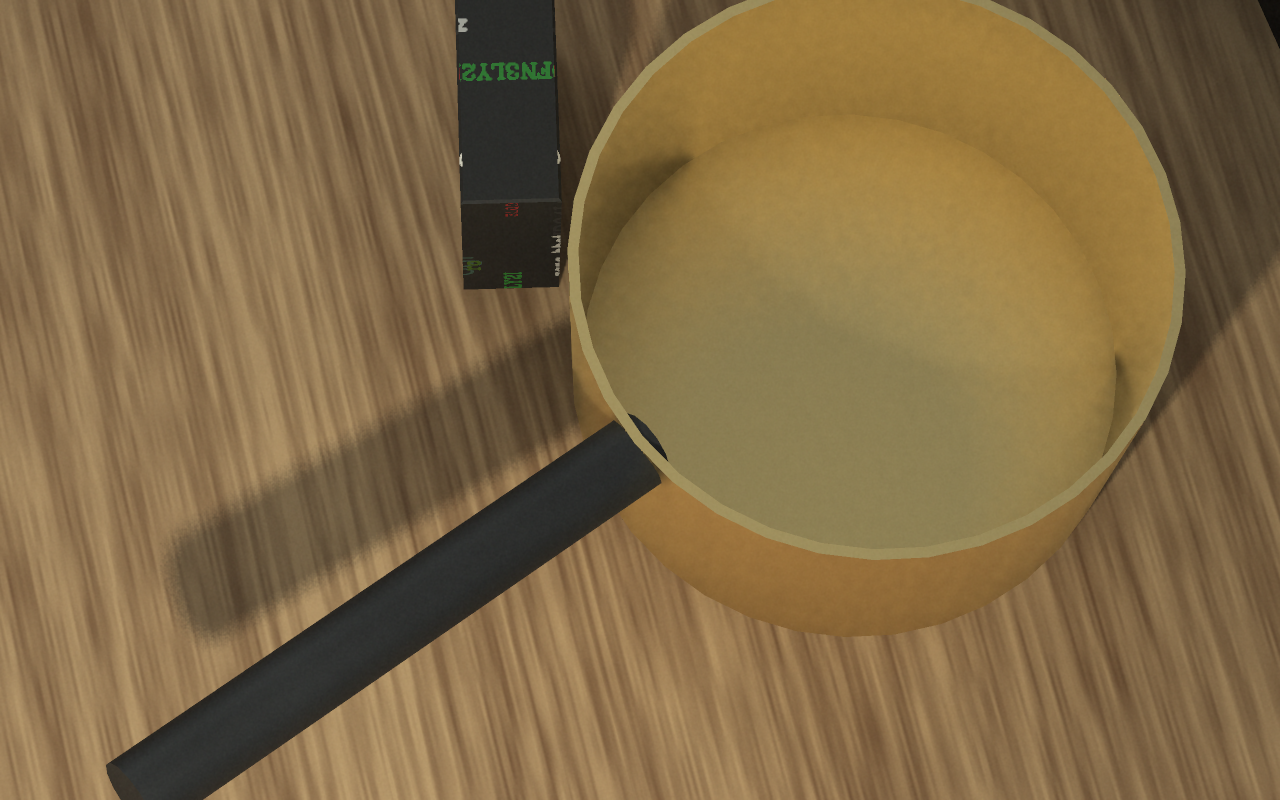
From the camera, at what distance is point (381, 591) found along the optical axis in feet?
3.36

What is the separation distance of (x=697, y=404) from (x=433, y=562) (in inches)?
5.82

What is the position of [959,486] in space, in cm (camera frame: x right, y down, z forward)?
(9.4, 2.5, 114.7)

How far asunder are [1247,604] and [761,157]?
0.646 feet

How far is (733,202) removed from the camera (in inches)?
46.12

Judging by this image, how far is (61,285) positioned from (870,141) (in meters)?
0.25

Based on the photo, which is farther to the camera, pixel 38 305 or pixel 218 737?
pixel 38 305

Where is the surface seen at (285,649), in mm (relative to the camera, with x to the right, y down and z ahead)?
(-92, 65, 1015)

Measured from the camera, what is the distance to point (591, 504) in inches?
41.17

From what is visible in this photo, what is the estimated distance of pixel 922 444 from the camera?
1.15 m

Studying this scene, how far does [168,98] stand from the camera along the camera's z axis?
118.0cm

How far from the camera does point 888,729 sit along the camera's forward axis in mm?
1128

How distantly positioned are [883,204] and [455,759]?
212 mm

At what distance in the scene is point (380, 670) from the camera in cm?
102.1

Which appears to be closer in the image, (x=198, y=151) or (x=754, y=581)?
(x=754, y=581)

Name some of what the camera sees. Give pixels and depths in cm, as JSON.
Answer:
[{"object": "pot", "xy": [804, 347], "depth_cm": 115.8}]

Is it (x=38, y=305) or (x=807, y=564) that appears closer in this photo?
(x=807, y=564)

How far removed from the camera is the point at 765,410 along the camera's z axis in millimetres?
1152
